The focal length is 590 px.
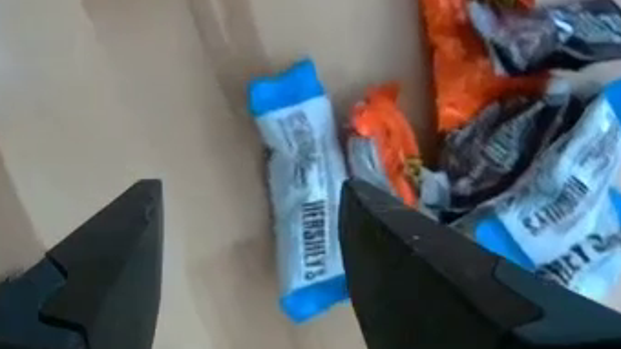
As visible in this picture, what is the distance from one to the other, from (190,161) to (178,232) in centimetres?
2.7

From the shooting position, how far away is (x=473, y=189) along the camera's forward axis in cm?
23.4

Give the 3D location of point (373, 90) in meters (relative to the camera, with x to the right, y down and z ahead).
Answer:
(0.023, -0.033, 0.234)

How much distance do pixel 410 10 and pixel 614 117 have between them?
0.095 meters

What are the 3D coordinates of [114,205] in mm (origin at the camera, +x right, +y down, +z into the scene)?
(-31, 5, 92)

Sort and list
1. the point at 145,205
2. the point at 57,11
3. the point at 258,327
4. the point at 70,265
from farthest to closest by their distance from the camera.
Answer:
the point at 258,327 > the point at 57,11 > the point at 145,205 > the point at 70,265

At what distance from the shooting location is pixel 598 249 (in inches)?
10.55

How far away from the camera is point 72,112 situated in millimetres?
196

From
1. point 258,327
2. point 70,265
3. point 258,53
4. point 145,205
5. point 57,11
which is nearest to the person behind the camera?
point 70,265

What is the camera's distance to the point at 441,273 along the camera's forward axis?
0.074 m

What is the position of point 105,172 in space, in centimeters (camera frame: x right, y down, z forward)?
(-7.3, 0.0, 20.5)

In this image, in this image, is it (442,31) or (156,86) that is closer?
(156,86)

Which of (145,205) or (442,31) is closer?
(145,205)

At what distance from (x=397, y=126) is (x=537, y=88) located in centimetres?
5.6

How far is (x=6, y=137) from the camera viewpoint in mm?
190

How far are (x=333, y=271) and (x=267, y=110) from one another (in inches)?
2.56

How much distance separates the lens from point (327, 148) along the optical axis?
0.713ft

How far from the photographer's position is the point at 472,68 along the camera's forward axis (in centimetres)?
22.8

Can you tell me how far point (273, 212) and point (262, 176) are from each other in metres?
0.015

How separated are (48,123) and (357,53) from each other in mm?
117

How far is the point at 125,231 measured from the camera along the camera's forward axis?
0.266 feet

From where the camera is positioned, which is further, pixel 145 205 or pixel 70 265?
pixel 145 205

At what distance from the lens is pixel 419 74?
24.1 centimetres
